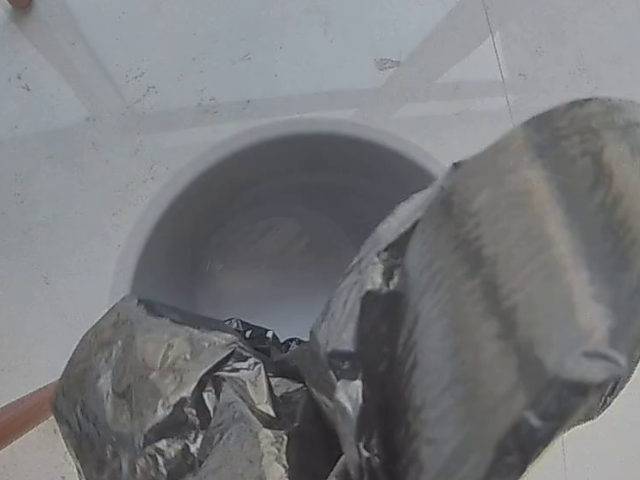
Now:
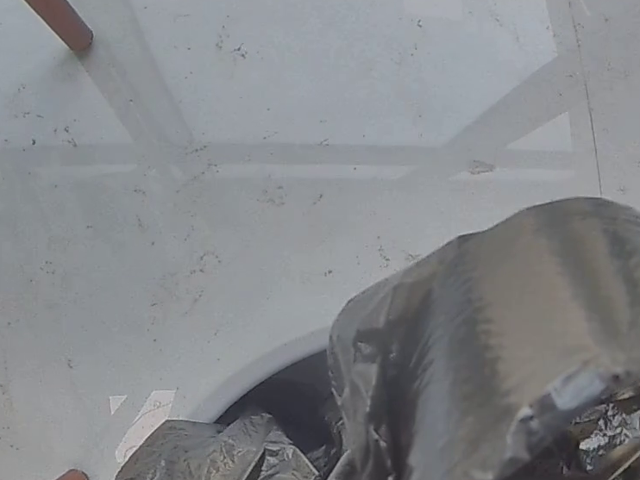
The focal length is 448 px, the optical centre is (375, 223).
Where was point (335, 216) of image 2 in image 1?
[273, 122]
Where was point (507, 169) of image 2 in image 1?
[424, 70]
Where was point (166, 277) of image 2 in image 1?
[131, 191]
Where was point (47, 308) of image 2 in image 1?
[28, 233]
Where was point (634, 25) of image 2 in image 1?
out of view
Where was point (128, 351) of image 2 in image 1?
[103, 260]
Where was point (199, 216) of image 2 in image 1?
[154, 134]
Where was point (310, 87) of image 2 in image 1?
[240, 14]
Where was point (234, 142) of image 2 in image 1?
[178, 68]
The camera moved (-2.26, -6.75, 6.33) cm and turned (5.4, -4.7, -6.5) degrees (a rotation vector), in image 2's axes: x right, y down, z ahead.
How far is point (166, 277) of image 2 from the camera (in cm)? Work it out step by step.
Match in image 1: (131, 191)
Lens distortion: too large to triangulate
Depth by eye ≈ 38.1 cm
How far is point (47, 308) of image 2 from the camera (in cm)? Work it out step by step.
Match in image 1: (28, 233)
Lens distortion: too large to triangulate
Depth by eye ≈ 35.1 cm
